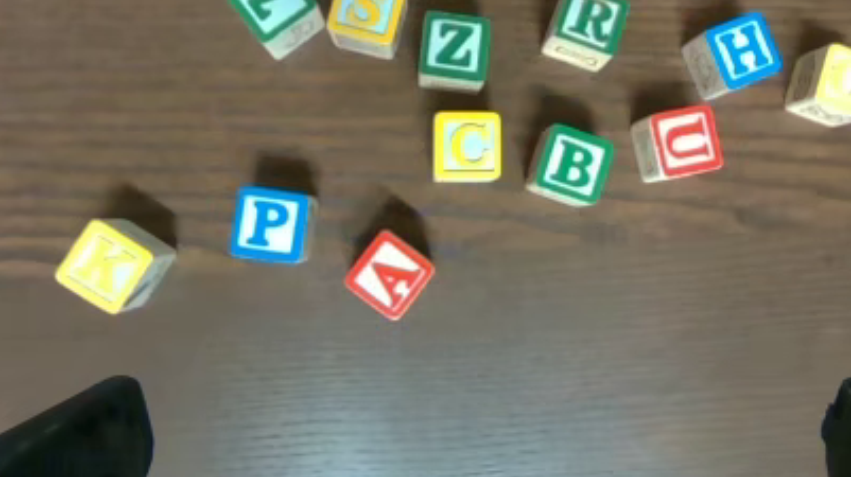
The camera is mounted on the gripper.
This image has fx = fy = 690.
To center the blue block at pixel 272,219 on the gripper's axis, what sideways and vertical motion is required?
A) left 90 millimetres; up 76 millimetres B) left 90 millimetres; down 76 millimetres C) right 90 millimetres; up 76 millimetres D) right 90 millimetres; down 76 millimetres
B)
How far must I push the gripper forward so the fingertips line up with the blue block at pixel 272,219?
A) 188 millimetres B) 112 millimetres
A)
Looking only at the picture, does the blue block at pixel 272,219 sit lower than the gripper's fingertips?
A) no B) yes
A)
